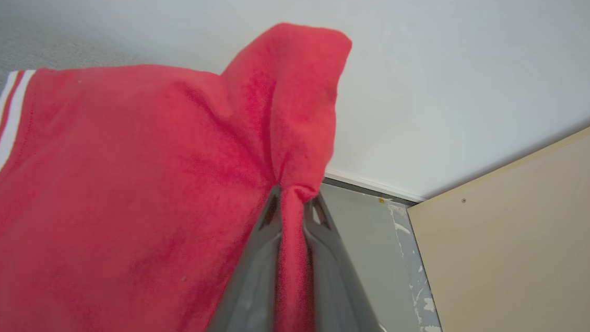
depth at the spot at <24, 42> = 22cm
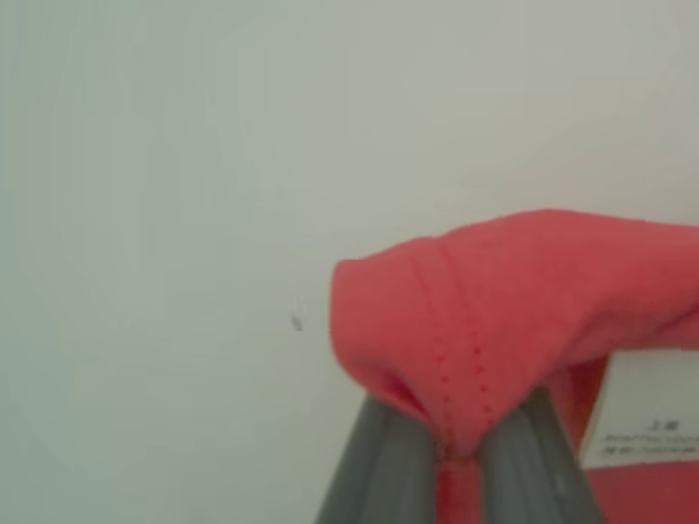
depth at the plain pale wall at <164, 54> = 23cm
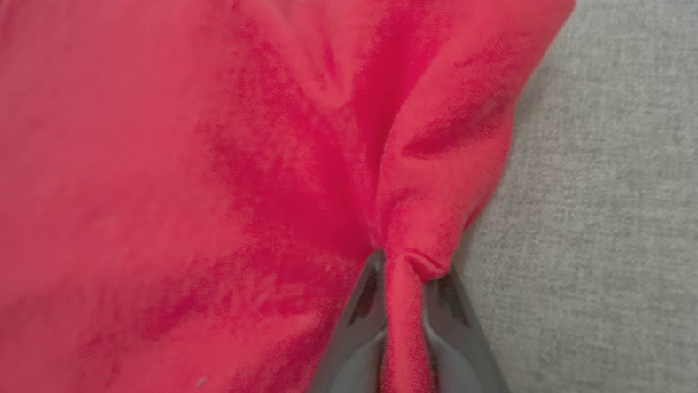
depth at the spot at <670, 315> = 7cm
